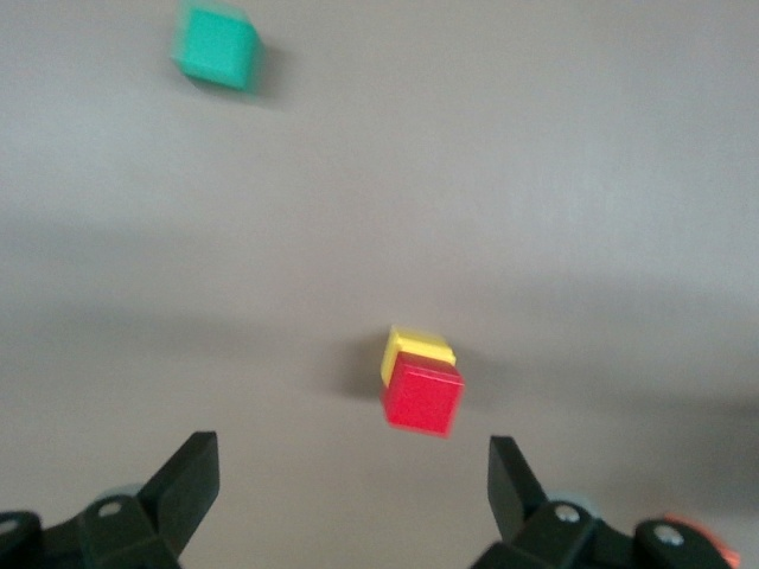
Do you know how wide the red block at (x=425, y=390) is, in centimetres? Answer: 6 cm
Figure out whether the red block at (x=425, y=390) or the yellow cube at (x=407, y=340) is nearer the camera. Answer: the red block
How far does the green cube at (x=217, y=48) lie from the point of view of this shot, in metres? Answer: 0.35 m
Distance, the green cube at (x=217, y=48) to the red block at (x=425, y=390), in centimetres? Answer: 31 cm
